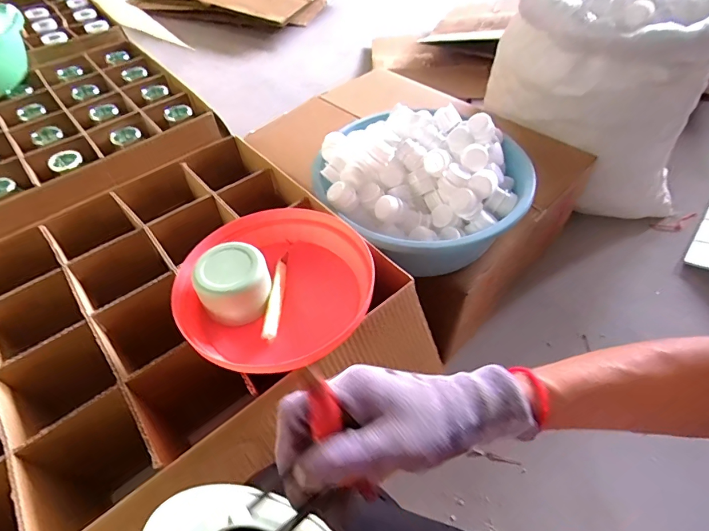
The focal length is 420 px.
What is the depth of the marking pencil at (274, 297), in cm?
52.5
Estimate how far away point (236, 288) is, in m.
0.479
